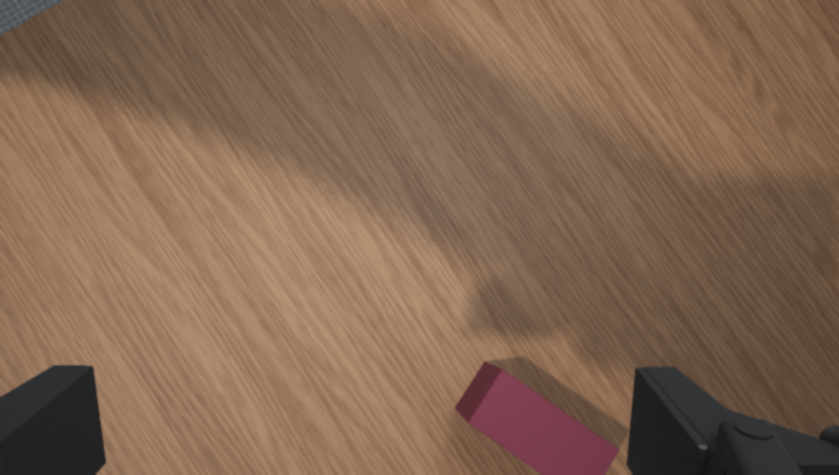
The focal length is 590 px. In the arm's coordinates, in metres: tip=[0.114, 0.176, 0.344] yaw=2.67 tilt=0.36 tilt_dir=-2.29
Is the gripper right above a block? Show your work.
Block: at (532, 426)
Going straight down, the gripper lands at: (365, 336)
Error right in the image ≈ 0.105 m
Error up in the image ≈ -0.053 m
Image right, in the arm's axes = (cos(yaw), sin(yaw)) = (cos(2.67), sin(2.67)) = (-0.891, 0.454)
Image up, in the arm's axes = (-sin(yaw), cos(yaw)) = (-0.454, -0.891)
Move = error right × image right + error up × image up = 0.105 × (-0.891, 0.454) + (-0.053) × (-0.454, -0.891) = (-0.069, 0.095) m
Goal = tip + move = (0.114, 0.176) + (-0.069, 0.095) = (0.045, 0.271) m
Distance to move = √((-0.069)² + 0.095²) = 0.117 m
Lined up (within 0.02 m)? 0.117 ≥ 0.02, so no
